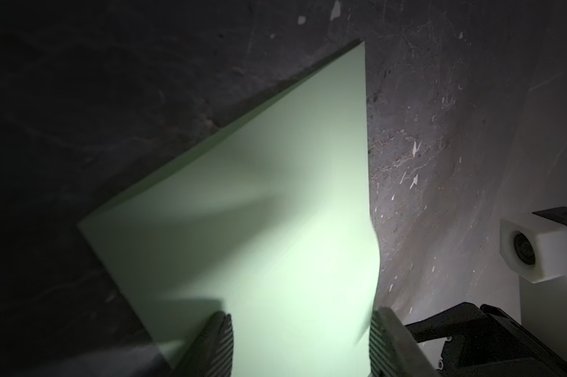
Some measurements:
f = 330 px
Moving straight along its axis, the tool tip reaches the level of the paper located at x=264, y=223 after 18 millimetres.
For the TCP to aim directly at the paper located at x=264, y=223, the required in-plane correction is 10 millimetres to the left and 24 millimetres up.
